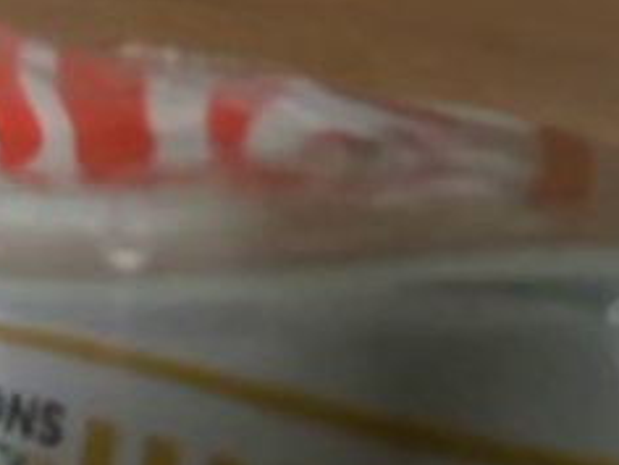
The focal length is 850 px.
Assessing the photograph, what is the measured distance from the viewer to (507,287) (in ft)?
0.95

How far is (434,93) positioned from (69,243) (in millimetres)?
129

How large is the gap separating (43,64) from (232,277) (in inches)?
3.35

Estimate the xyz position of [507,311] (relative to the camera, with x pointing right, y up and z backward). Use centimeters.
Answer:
(6.6, -2.7, -28.8)

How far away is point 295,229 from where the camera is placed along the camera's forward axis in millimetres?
270

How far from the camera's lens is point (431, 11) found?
0.29m

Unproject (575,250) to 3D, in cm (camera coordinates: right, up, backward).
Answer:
(9.2, -0.7, -30.0)

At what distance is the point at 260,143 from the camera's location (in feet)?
0.90

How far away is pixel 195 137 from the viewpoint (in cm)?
26.7

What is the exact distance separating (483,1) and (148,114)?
0.12 metres

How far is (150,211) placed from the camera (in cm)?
25.6

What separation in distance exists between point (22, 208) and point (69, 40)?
53mm

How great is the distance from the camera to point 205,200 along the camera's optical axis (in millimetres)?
263

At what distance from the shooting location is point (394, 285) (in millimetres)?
275

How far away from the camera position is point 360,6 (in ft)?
0.93

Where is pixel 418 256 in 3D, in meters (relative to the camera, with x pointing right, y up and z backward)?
(0.035, -0.008, -0.281)

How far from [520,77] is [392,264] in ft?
0.26

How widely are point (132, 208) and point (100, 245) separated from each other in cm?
1.5
